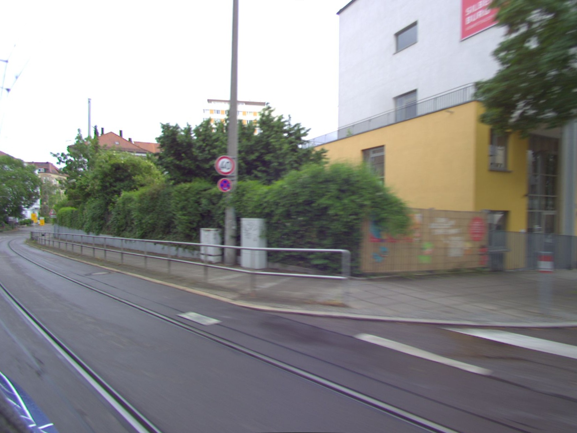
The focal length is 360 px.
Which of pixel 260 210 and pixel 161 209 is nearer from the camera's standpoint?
pixel 260 210

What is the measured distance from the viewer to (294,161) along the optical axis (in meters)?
12.6

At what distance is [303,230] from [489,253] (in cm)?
570

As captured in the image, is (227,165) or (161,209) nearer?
(227,165)

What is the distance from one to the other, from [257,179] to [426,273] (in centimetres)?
656

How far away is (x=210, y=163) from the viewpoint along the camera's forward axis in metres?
13.0

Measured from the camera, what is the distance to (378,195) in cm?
825

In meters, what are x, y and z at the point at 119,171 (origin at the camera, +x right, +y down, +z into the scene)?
(-10.13, -2.61, 22.03)

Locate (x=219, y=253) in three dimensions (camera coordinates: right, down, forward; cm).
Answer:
(-225, 119, 1196)

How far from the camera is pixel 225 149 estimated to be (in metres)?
14.0

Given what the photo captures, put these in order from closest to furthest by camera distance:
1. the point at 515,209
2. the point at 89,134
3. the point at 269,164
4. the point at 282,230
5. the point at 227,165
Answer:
the point at 282,230 → the point at 227,165 → the point at 269,164 → the point at 515,209 → the point at 89,134

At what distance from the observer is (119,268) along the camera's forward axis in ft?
37.2

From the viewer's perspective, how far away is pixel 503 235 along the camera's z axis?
35.3 ft

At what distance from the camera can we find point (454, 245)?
9.71 m

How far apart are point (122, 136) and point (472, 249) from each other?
65713 mm

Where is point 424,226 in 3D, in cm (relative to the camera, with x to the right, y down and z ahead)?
(355, 26, 923)

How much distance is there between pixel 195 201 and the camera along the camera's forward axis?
13.1 meters

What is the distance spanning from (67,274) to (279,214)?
6278 mm

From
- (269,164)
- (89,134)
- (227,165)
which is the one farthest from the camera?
(89,134)

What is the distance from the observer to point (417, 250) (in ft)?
29.7

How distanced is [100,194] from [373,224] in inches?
875

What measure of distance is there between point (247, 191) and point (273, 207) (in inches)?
58.6

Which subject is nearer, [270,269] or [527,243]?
[270,269]
